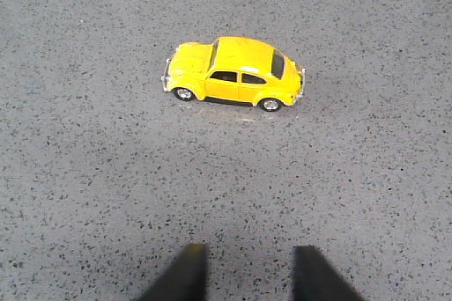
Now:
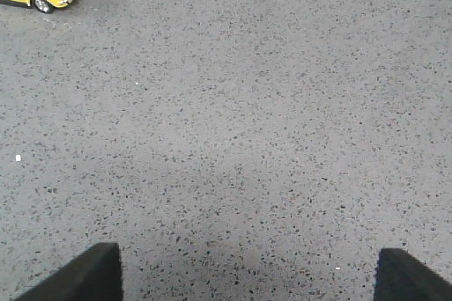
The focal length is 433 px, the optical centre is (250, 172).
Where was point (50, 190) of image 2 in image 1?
[16, 265]
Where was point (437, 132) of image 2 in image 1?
[431, 190]
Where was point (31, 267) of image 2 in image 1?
out of view
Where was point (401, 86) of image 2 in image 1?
[392, 138]
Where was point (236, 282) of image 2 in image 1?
out of view
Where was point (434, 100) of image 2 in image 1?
[428, 153]
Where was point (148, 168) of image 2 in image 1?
[122, 237]
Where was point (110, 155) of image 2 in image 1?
[81, 222]
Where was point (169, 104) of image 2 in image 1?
[146, 161]
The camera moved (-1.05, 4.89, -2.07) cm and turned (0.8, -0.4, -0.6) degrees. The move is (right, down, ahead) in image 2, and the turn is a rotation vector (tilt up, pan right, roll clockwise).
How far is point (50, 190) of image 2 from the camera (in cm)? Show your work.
Same point in image 1: (16, 265)
Lens distortion: small
Corrected for the turn = (16, 265) rotated by (-0.8, 0.4, 0.6) degrees = (18, 269)
Shift in y = 269 - 190 = 79 px
Pixels from centre = 269 - 172 = 97 px
Depth = (focal length × move down - pixels from centre × move ahead) / shift = (433 × 4.89 - 97 × (-2.07)) / 79 = (2117.37 - (-200.79)) / 79 = 2318.16 / 79 = 29.3 cm
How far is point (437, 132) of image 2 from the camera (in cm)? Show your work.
Same point in image 1: (431, 190)
Lens distortion: small
Corrected for the turn = (431, 190) rotated by (-0.8, 0.4, 0.6) degrees = (434, 198)
Shift in y = 198 - 132 = 66 px
Pixels from centre = 198 - 172 = 26 px
Depth = (focal length × move down - pixels from centre × move ahead) / shift = (433 × 4.89 - 26 × (-2.07)) / 66 = (2117.37 - (-53.82)) / 66 = 2171.19 / 66 = 32.9 cm
